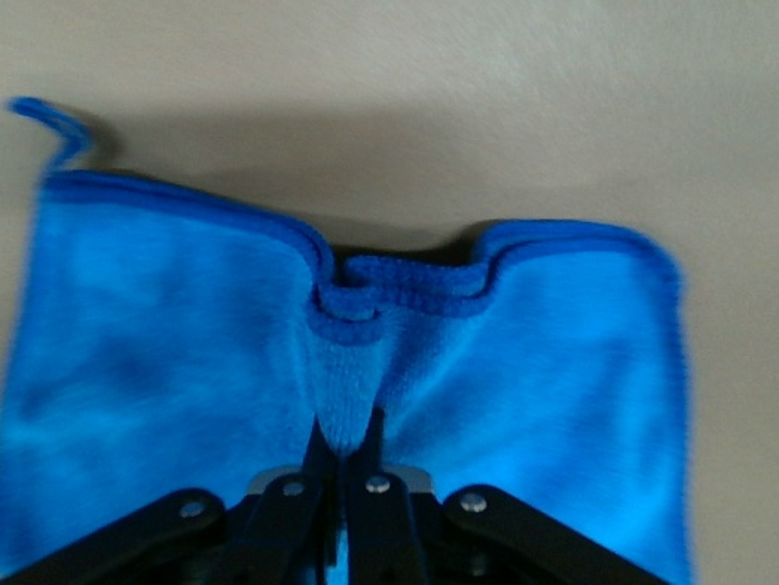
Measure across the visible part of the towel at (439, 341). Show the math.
Physical size ≈ 21.5 cm
Opposite edges: (15, 336), (681, 345)
Size in pixels = sqrt((681 - 15)^2 + (345 - 336)^2) = 666 px
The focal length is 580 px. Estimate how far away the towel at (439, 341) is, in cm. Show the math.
Distance = focal length * physical size / size in pixels = 580 * 21.5 / 666 = 18.7 cm
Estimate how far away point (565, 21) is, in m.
0.173
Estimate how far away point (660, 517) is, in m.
0.198
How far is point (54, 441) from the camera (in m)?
0.185
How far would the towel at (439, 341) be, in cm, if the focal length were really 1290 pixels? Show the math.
Distance = focal length * physical size / size in pixels = 1290 * 21.5 / 666 = 41.6 cm
